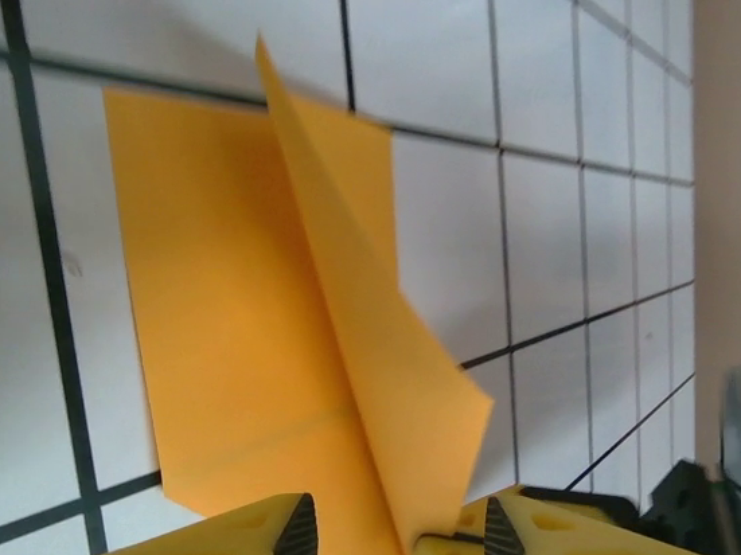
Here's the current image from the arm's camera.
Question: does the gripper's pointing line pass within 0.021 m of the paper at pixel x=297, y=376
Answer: no

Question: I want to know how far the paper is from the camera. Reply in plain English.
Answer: Its depth is about 0.170 m.

